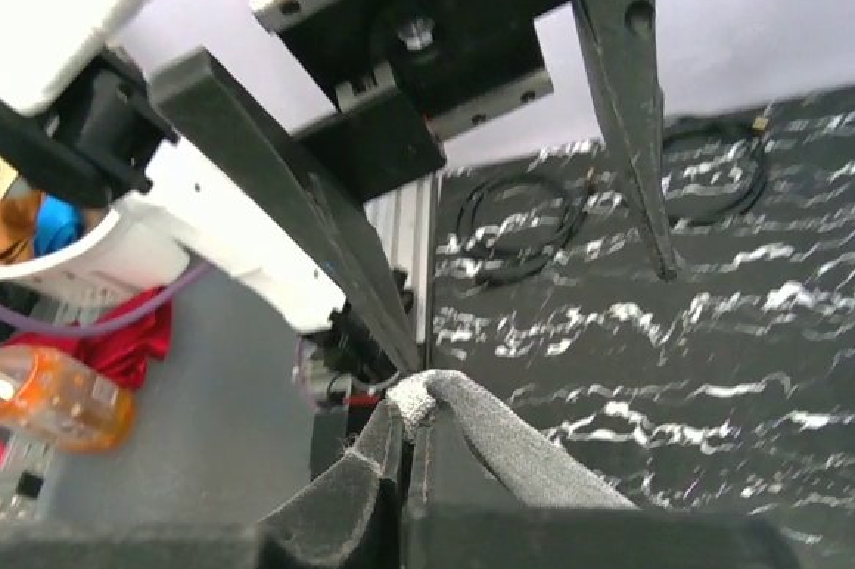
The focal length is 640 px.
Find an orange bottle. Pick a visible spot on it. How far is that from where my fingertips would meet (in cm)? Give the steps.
Where the fingertips would meet: at (414, 414), depth ≈ 14.9 cm
Orange bottle: at (44, 397), depth ≈ 67.0 cm
Ahead = object depth − fingertip depth = 67.0 − 14.9 = 52.1 cm
Right of the fingertips ≈ -41.8 cm
Down from the fingertips ≈ 4.5 cm
Distance = √(ahead² + right² + down²) = √(52.1² + (-41.8)² + 4.5²) = 66.9 cm
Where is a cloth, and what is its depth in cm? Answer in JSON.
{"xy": [118, 353], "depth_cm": 78.7}
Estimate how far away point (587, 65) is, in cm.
18.9
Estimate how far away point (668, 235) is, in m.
0.202
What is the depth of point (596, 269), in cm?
68.2
